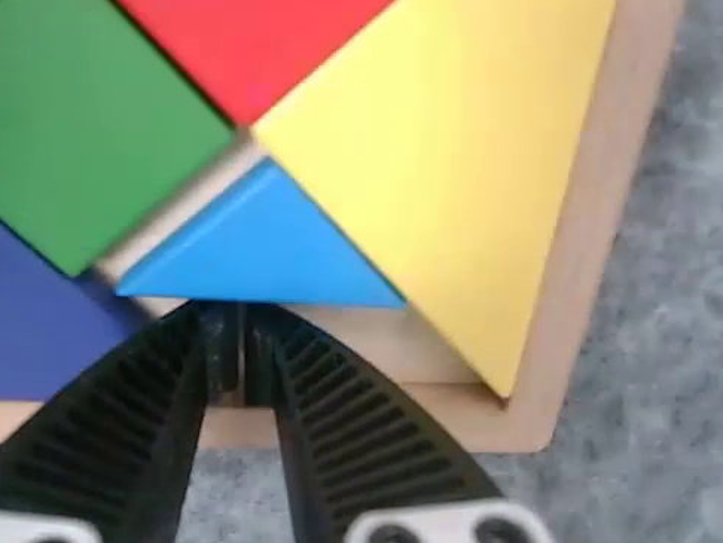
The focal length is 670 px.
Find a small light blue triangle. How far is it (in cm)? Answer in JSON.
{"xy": [258, 249], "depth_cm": 10.9}
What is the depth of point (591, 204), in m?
0.107
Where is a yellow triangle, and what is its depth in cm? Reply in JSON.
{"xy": [464, 143], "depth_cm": 10.2}
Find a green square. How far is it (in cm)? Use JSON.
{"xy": [64, 106], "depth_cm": 9.9}
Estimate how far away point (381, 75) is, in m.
0.098
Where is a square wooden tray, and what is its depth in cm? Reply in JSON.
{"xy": [621, 219], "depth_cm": 11.6}
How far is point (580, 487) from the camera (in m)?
0.140
